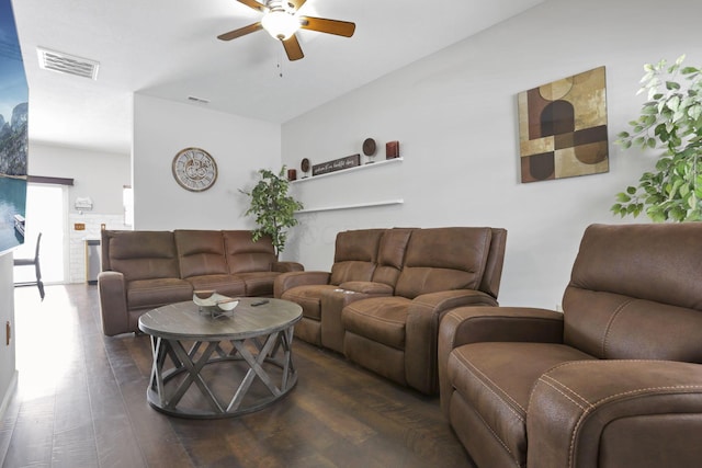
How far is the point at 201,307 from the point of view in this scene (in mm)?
2127

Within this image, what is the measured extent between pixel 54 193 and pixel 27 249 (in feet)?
4.37

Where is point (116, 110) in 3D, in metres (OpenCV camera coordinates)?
(-3.31, -1.75, 4.78)

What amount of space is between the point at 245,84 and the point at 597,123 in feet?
11.6

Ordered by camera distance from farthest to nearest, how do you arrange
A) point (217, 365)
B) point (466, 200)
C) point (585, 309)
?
point (466, 200)
point (217, 365)
point (585, 309)

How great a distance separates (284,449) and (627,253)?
171 centimetres

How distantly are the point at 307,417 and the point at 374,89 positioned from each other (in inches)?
135

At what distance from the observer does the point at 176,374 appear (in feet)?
7.44

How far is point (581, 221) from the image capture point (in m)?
2.35

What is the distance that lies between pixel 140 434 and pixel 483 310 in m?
1.76

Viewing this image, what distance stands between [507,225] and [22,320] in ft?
17.4

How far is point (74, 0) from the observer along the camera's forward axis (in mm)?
2520

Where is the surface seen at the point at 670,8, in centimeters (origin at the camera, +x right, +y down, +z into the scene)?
(192, -136, 203)

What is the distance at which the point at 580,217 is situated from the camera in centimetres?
236

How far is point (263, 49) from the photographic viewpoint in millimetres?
3242

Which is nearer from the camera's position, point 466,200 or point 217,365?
point 217,365

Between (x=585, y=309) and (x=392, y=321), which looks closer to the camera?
(x=585, y=309)

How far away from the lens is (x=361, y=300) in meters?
2.56

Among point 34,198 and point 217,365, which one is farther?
point 34,198

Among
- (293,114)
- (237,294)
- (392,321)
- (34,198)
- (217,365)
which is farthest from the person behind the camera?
(34,198)

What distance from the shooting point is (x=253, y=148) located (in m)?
5.25

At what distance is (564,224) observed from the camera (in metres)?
2.44

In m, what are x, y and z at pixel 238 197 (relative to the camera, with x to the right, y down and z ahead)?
(-1.70, -0.55, 5.10)
